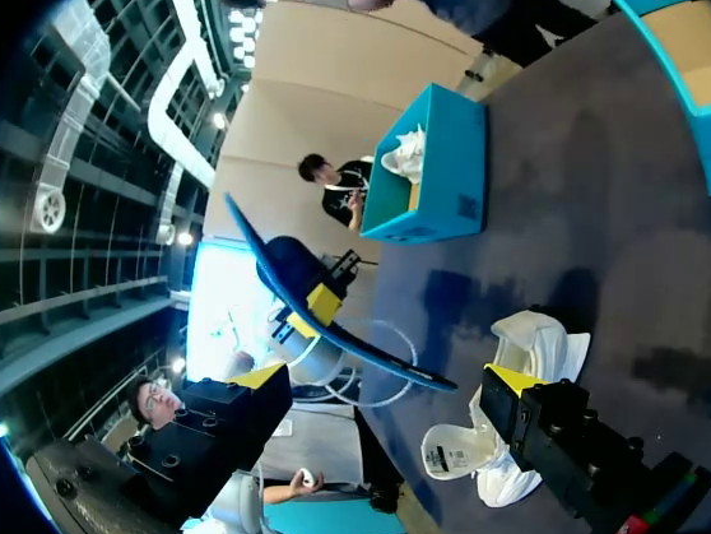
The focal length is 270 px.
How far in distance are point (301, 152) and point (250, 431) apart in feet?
7.113

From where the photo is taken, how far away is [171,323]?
487.1cm

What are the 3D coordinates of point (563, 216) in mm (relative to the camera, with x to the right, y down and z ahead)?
(279, -72, 279)

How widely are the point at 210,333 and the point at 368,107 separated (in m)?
2.211

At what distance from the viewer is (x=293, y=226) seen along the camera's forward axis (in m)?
2.010

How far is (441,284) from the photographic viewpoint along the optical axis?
1.879ft

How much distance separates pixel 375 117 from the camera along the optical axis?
208.2cm

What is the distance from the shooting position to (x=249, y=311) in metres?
1.796

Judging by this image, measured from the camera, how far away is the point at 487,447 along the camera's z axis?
0.227 meters

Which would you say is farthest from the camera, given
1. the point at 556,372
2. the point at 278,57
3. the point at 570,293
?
the point at 278,57

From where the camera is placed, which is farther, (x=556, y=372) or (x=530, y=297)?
(x=530, y=297)

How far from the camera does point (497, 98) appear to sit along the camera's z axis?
0.431 metres

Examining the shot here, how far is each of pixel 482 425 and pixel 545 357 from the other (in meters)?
0.114

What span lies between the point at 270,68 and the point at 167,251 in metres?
4.756

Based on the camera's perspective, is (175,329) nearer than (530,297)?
No

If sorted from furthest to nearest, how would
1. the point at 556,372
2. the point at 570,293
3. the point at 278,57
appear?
the point at 278,57 > the point at 570,293 > the point at 556,372

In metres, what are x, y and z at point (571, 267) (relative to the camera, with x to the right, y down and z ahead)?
(0.272, -0.001, 0.260)

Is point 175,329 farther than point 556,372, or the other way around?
point 175,329

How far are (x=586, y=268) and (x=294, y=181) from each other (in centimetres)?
201.3

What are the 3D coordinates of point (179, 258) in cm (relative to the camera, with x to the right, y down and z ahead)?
(-386.9, -20.6, 494.3)

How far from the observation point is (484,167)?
463 mm

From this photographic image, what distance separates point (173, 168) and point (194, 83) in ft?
6.167

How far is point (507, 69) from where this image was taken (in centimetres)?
133.4
